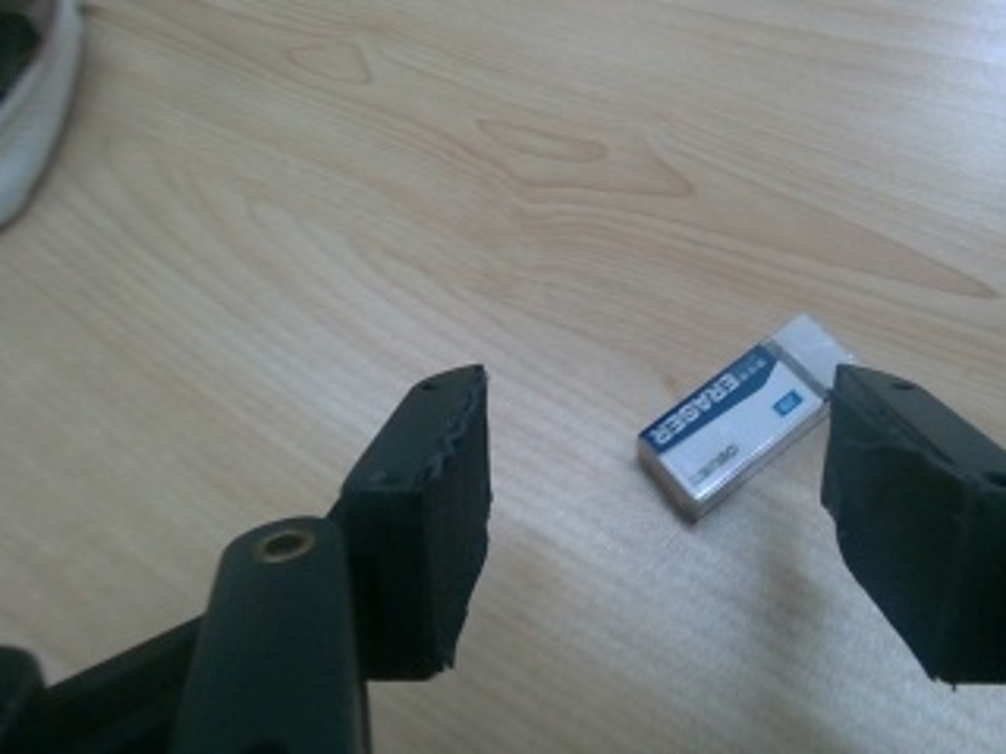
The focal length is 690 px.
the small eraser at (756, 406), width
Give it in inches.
Best guess: 0.7 inches.
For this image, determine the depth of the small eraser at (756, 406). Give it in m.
Looks like 0.129 metres.
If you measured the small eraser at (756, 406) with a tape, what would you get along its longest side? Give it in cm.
It's about 4.5 centimetres long.
